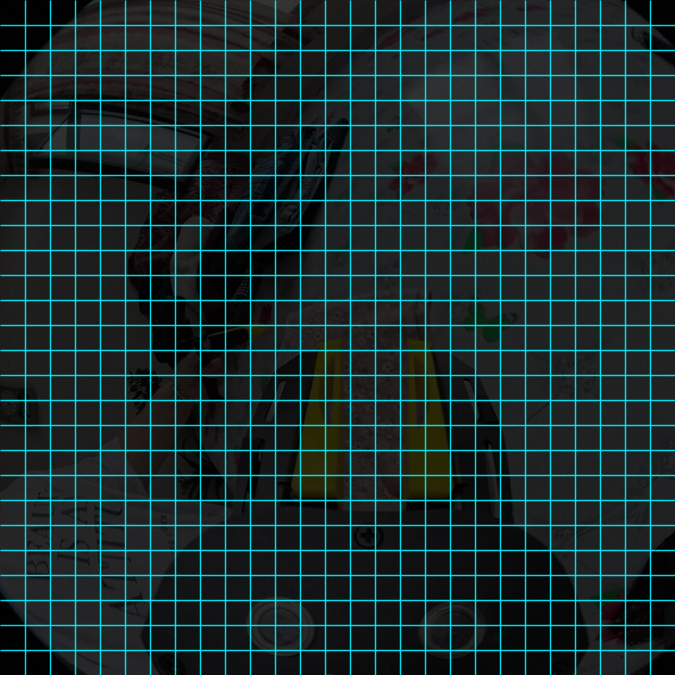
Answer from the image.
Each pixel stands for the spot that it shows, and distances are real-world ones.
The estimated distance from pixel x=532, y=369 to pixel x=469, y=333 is 71 mm.
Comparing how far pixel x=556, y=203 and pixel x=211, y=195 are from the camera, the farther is pixel x=211, y=195.
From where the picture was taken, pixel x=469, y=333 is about 219 mm away.
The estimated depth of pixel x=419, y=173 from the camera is 301 mm.
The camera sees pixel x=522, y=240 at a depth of 184 mm.
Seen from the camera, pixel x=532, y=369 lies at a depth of 166 mm.
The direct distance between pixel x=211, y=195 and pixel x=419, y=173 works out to 1609 mm.
